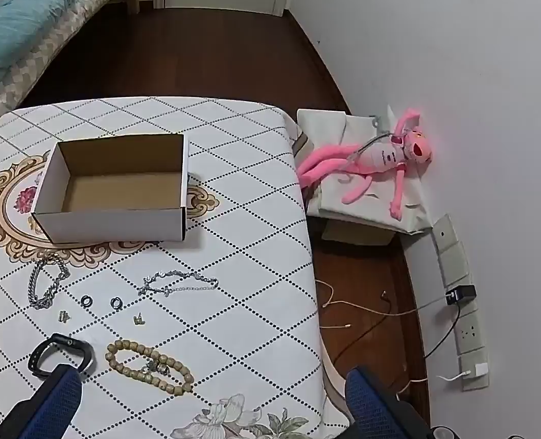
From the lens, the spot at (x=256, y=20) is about 194.5 cm away.
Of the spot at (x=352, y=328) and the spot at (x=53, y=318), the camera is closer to the spot at (x=53, y=318).
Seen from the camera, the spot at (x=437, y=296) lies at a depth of 75.8 cm.
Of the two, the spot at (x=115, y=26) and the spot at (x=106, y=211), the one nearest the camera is the spot at (x=106, y=211).
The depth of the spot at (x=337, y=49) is 136.2 cm.
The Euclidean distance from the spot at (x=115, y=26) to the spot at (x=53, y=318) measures 205.2 cm.
